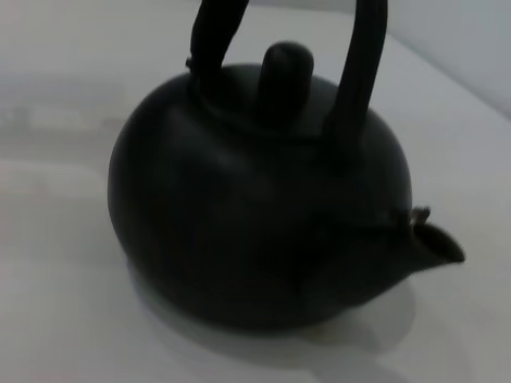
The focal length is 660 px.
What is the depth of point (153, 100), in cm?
27.5
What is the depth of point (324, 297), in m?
0.240
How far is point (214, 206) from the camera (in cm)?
23.9
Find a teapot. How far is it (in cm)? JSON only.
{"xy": [262, 209], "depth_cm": 23.4}
